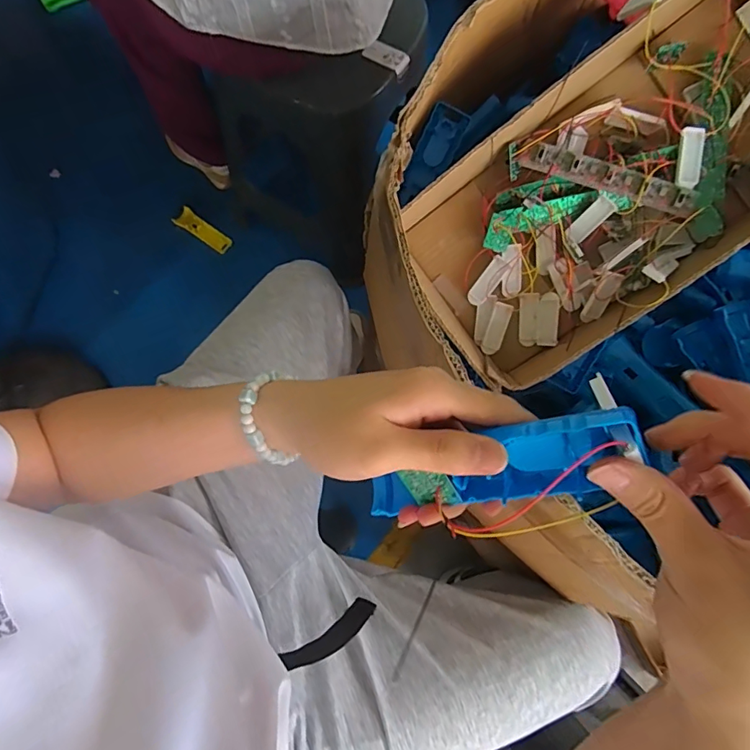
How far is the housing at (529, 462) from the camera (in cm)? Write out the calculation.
Edge pixels: (373, 487), (644, 443)
True size ≈ 14.2 cm
Apparent size = √((644 − 373)² + (487 − 443)²) = 275 px
Focal length ≈ 490 px
Distance = focal length × true size ÷ apparent size = 490 × 14.2 ÷ 275 = 25.3 cm
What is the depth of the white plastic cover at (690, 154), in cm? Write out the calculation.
Edge pixels: (694, 126), (686, 189)
True size ≈ 5.9 cm
Apparent size = √((694 − 686)² + (189 − 126)²) = 64 px
Distance = focal length × true size ÷ apparent size = 490 × 5.9 ÷ 64 = 45.2 cm
